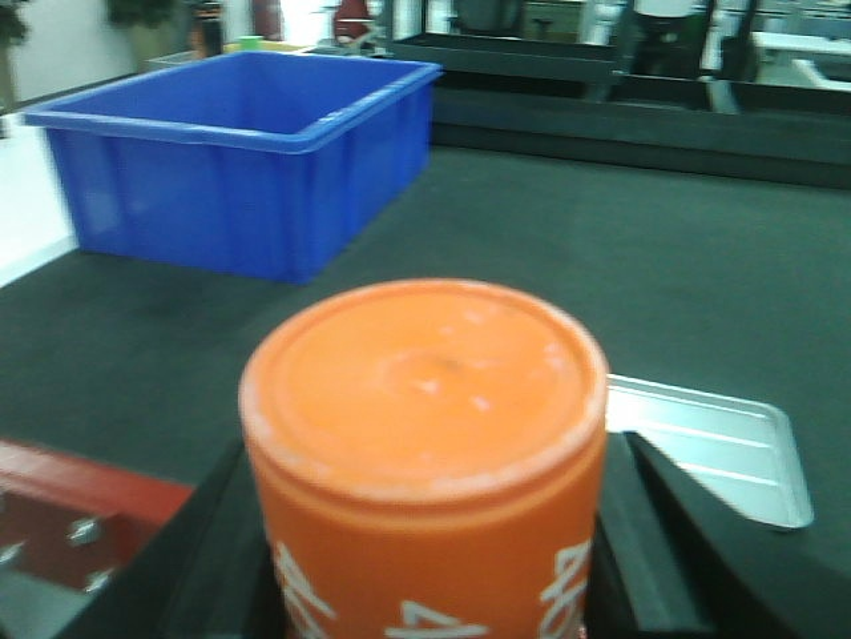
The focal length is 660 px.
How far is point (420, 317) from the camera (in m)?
0.094
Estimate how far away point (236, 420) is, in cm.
49.7
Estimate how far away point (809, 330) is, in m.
0.665
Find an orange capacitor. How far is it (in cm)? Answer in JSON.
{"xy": [423, 441], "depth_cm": 7.4}
